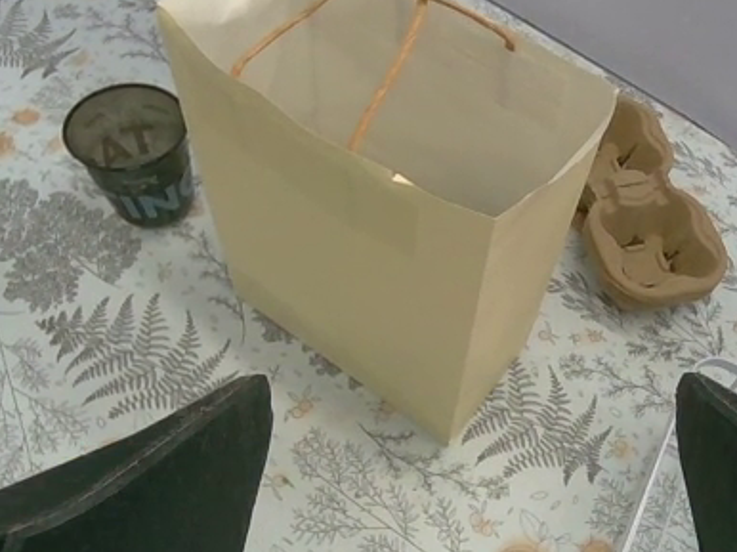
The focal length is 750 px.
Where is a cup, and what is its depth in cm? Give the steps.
Pixel: (123, 130)
Endpoints: (118, 84), (136, 224)
Span in pixels = √((136 - 118)² + (224 - 84)²) = 141 px
True span ≈ 10.9 cm
Distance from the camera = focal length × true span / span in pixels = 750 × 10.9 / 141 = 58.0 cm
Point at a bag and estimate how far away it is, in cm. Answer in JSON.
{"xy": [398, 239], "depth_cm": 36.8}
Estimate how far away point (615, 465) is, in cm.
56.0
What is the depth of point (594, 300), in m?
0.635
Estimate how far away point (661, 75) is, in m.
0.772
